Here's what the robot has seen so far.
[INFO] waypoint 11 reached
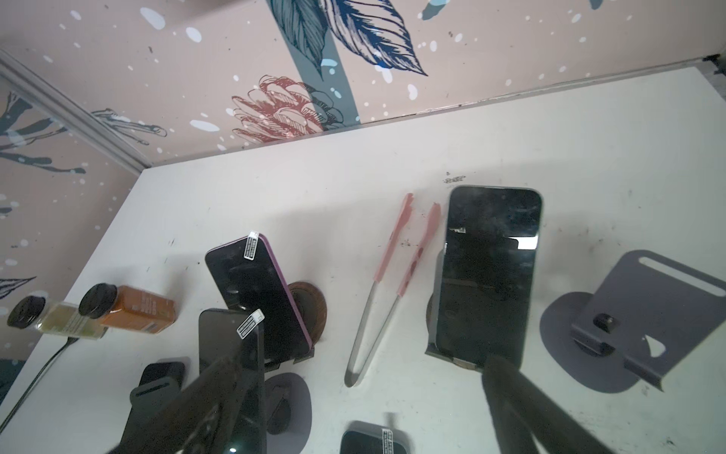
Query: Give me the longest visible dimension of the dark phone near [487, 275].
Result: 151 mm
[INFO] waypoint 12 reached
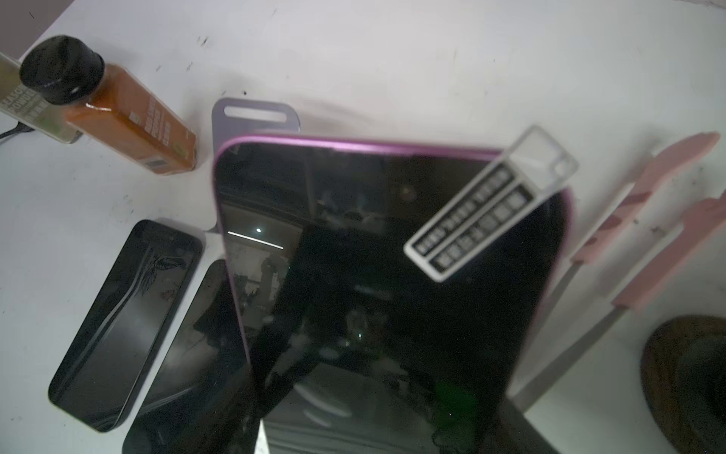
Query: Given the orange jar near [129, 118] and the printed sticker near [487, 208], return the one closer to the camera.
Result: the printed sticker
